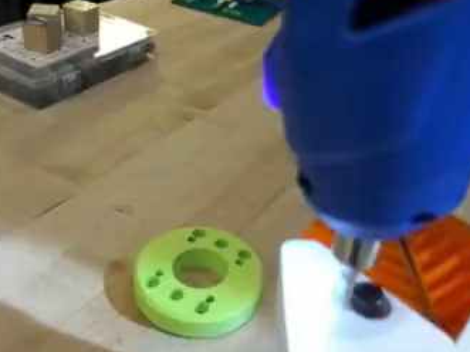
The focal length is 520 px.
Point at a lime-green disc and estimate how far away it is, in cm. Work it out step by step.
Position in the image: (198, 311)
Edges: (134, 282), (261, 282)
Span in pixels = 261 - 134 = 127 px
True span: about 8.5 cm
Depth = focal length * true span / span in pixels = 520 * 8.5 / 127 = 34.8 cm
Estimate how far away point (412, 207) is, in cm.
8.4
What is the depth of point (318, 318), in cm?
9.1
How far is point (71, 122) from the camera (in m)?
0.511
